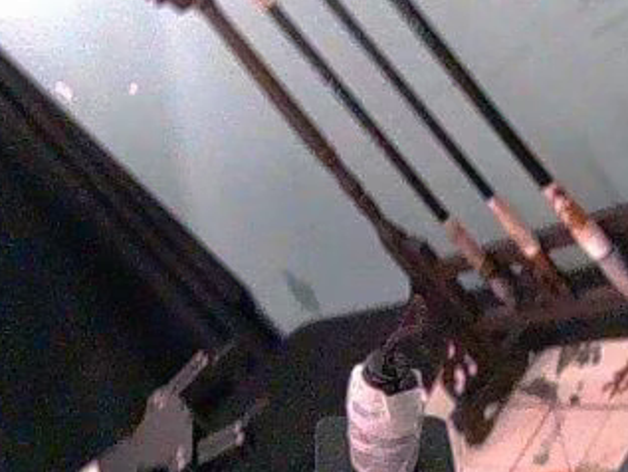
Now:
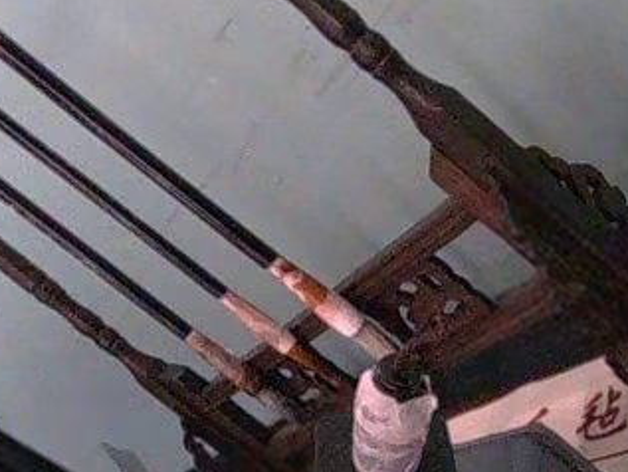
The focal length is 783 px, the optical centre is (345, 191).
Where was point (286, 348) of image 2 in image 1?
[531, 252]
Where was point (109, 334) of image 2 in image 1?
[366, 199]
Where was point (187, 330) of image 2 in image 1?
[445, 216]
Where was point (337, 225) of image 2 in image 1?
[572, 146]
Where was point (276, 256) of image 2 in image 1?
[551, 180]
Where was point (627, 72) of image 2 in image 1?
out of view
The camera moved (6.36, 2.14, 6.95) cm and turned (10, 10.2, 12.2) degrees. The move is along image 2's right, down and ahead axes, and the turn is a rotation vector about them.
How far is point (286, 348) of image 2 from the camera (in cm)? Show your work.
In image 1: (531, 252)
Lens distortion: small
With the camera's turn undone = (531, 252) rotated by (-10, -10.2, -12.2) degrees = (415, 362)
Parallax in x = 415 − 286 = 129 px
Pixels from centre = 415 − 345 = 70 px
Depth = (focal length × move right − pixels from centre × move ahead) / parallax = (783 × 6.36 − 70 × 6.95) / 129 = (4979.88 − 486.5) / 129 = 4493.38 / 129 = 34.8 cm
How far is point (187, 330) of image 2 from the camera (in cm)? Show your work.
In image 1: (445, 216)
Lens distortion: small
With the camera's turn undone = (445, 216) rotated by (-10, -10.2, -12.2) degrees = (324, 346)
Parallax in x = 324 − 187 = 137 px
Pixels from centre = 324 − 345 = -21 px
Depth = (focal length × move right − pixels from centre × move ahead) / parallax = (783 × 6.36 − (-21) × 6.95) / 137 = (4979.88 − (-145.95)) / 137 = 5125.83 / 137 = 37.4 cm
